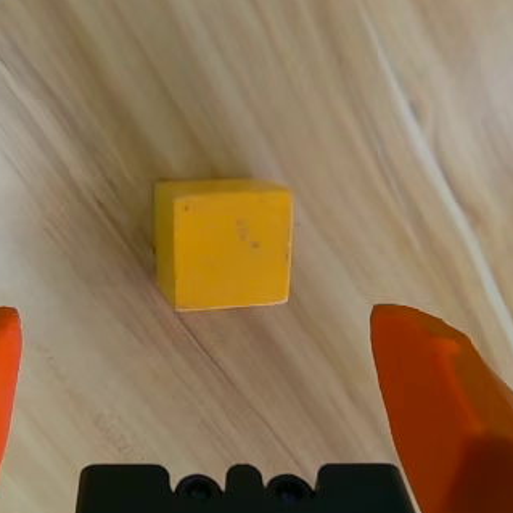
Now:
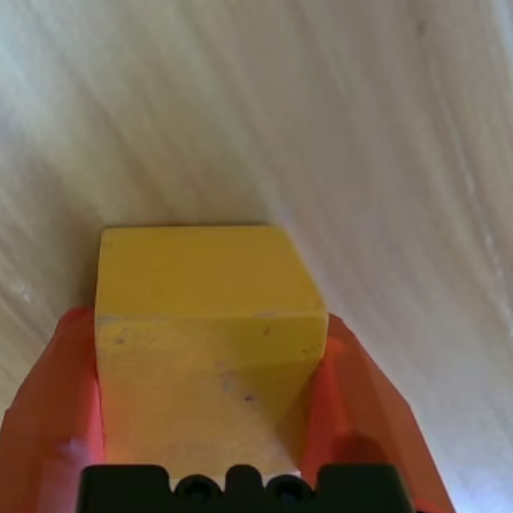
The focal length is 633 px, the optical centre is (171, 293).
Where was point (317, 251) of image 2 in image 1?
[296, 190]
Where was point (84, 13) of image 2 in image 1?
[168, 51]
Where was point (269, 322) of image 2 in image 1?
[280, 196]
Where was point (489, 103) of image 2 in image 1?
[381, 101]
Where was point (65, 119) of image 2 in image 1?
[154, 109]
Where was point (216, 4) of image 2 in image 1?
[235, 47]
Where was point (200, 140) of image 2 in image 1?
[228, 121]
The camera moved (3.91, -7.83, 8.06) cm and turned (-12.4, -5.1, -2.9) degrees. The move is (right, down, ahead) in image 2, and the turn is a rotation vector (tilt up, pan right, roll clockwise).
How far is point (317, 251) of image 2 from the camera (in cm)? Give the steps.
Same point in image 1: (296, 190)
Lens distortion: small
Corrected for the turn = (296, 190) rotated by (12.4, 5.1, 2.9) degrees = (375, 46)
Shift in y = 46 - 251 = -205 px
Pixels from centre = 46 - 293 = -247 px
Depth = (focal length * move down - pixels from centre * move ahead) / shift = (633 * (-7.83) - (-247) * 8.06) / (-205) = (-4956.39 - (-1990.82)) / (-205) = -2965.57 / (-205) = 14.5 cm
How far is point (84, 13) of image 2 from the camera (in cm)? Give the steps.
Same point in image 1: (168, 51)
Lens distortion: small
Corrected for the turn = (168, 51) rotated by (12.4, 5.1, 2.9) degrees = (245, -123)
Shift in x = 245 - 84 = 161 px
Pixels from centre = 245 - 171 = 74 px
Depth = (focal length * move right - pixels from centre * move ahead) / shift = (633 * 3.91 - 74 * 8.06) / 161 = (2475.03 - 596.44) / 161 = 1878.59 / 161 = 11.7 cm
